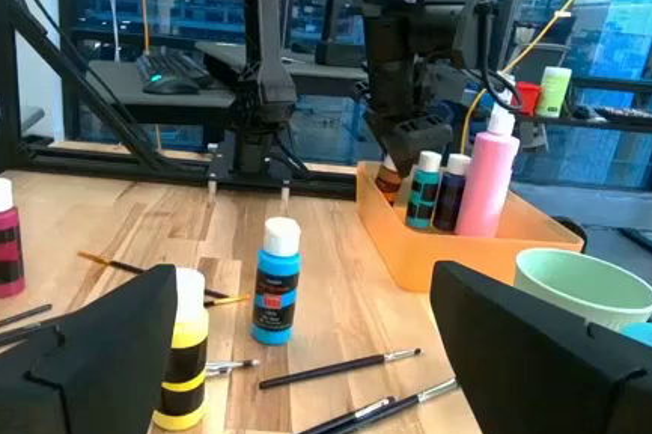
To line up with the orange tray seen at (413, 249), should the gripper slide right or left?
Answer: right
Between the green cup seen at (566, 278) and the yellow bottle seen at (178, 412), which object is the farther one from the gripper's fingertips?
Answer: green cup
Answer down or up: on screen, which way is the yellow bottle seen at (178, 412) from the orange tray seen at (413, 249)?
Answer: down
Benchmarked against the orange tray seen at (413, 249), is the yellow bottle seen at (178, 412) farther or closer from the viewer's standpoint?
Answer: closer
